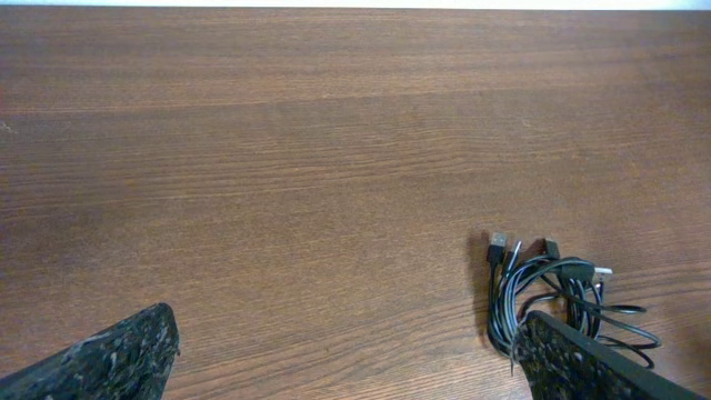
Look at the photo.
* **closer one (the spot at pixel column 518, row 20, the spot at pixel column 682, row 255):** spot at pixel column 682, row 255
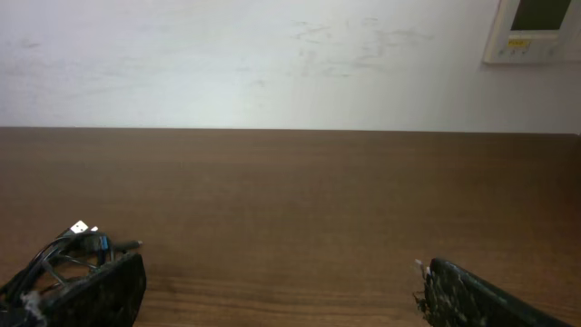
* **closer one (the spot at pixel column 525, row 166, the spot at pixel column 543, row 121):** spot at pixel column 525, row 166
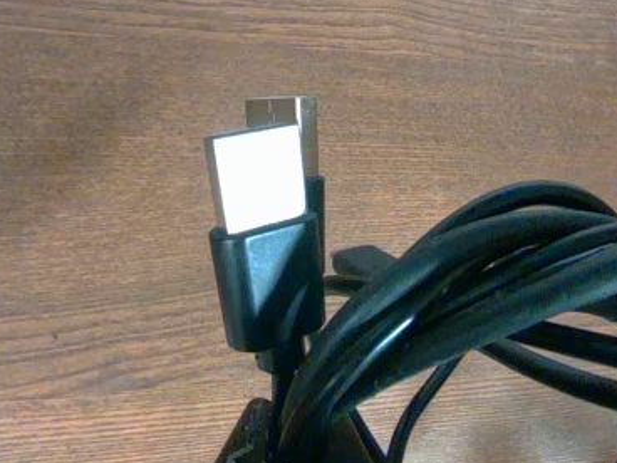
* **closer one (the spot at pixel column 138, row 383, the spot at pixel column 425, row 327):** spot at pixel column 425, row 327
